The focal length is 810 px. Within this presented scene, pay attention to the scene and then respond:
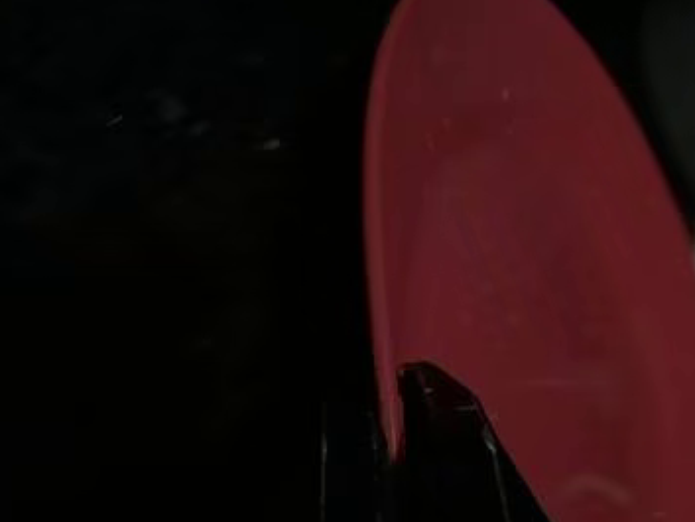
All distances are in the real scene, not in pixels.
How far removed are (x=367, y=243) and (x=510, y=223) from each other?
0.342ft

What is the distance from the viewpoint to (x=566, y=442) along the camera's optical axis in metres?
0.202

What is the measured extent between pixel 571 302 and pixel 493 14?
7.8 centimetres

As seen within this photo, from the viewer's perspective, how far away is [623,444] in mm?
219

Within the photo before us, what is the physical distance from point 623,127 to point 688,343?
2.69 inches

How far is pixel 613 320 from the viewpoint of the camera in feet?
0.737

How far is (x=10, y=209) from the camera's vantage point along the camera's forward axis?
0.365 ft

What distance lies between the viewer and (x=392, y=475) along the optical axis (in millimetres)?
81

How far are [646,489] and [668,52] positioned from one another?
0.784ft

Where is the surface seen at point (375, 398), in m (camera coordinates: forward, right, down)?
(0.089, 0.003, 0.015)

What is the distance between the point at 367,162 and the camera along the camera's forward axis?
0.099m

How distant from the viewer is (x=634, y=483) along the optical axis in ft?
0.716

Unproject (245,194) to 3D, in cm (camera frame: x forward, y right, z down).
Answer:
(14.7, -1.9, -1.2)

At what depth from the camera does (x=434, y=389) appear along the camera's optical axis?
0.299 ft

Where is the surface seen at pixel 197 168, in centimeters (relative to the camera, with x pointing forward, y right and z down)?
(13.9, -2.6, -1.6)

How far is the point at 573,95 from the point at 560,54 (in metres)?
0.014

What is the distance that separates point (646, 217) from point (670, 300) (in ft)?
0.087

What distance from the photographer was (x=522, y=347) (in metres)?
0.192
